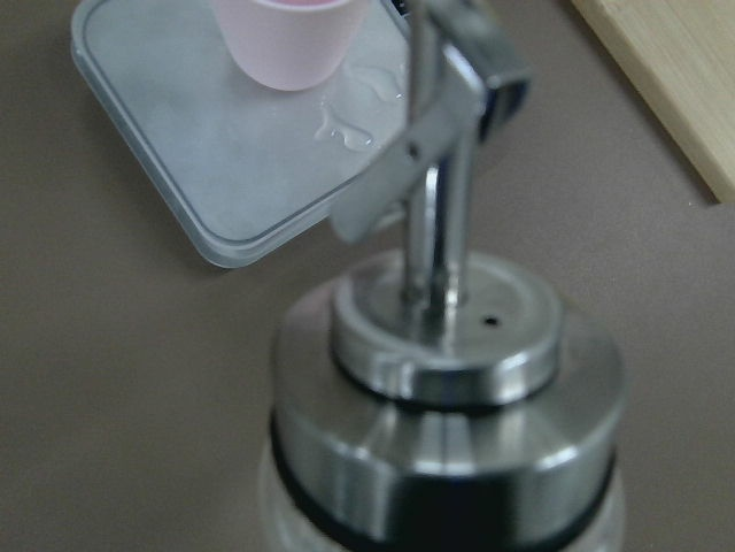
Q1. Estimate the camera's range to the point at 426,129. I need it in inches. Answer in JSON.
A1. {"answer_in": 4.5}

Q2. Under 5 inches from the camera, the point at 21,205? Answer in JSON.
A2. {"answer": false}

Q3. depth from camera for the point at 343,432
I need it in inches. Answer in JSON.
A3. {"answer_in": 5.9}

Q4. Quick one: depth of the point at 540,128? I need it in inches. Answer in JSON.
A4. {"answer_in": 12.7}

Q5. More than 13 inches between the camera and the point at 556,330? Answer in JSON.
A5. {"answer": false}

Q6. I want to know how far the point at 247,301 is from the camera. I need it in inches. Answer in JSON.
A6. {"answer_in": 11.2}

